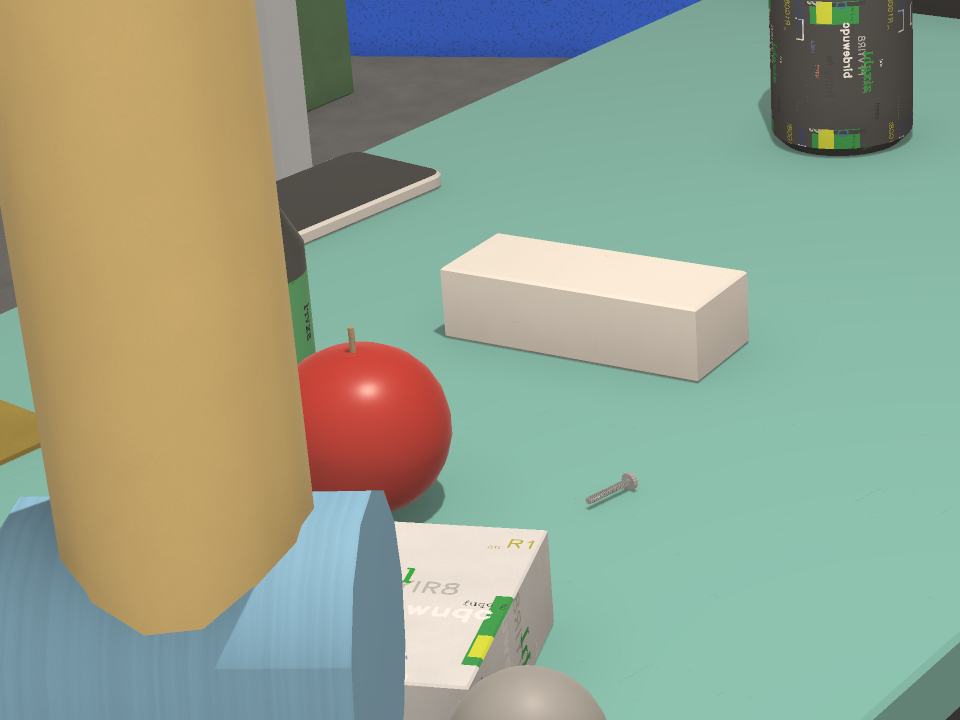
| more distant: the bolt located at 626,483 or the point at 345,627 | the bolt located at 626,483 |
| the block located at 596,306 to the bolt located at 626,483 dist | 12.9 cm |
| camera-to-block located at 596,306 distance | 108.2 cm |
| straight-line distance the point at 305,84 to the point at 759,331 | 291.2 cm |
| the point at 305,84 camera distance | 396.8 cm |
| the point at 236,445 depth from viewpoint | 59.9 cm |
